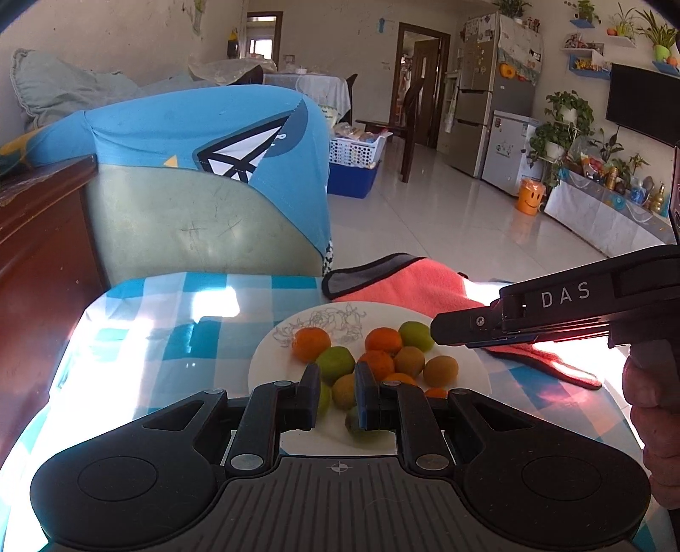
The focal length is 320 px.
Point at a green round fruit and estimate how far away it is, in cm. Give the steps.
Position in the image: (336, 361)
Edge pixels: (325, 350), (342, 375)
Span in pixels = sqrt((342 - 325)^2 + (375 - 350)^2) = 30 px
Physical span: about 2.4 cm
Distance = focal length * physical span / span in pixels = 320 * 2.4 / 30 = 25.6 cm
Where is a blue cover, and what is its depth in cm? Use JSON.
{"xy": [263, 136], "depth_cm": 31.2}
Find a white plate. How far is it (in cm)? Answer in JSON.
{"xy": [348, 322], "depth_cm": 32.2}
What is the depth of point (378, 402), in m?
0.099
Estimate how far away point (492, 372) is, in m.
0.285
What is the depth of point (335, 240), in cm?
130.3
